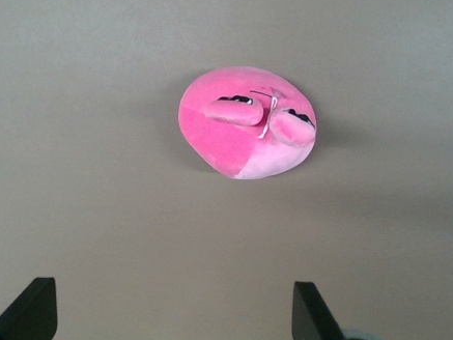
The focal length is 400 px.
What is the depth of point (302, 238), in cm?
63.6
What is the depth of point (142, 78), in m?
0.617
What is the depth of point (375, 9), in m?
0.559
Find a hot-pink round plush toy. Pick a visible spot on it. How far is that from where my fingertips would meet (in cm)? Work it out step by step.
Where the fingertips would meet: pixel (174, 306), depth ≈ 16.4 cm
Hot-pink round plush toy: pixel (246, 119), depth ≈ 43.3 cm
Ahead = object depth - fingertip depth = 43.3 - 16.4 = 26.9 cm
Right of the fingertips ≈ 6.0 cm
Down from the fingertips ≈ -10.0 cm
Distance = sqrt(ahead^2 + right^2 + down^2) = sqrt(26.9^2 + 6.0^2 + (-10.0)^2) = 29.3 cm
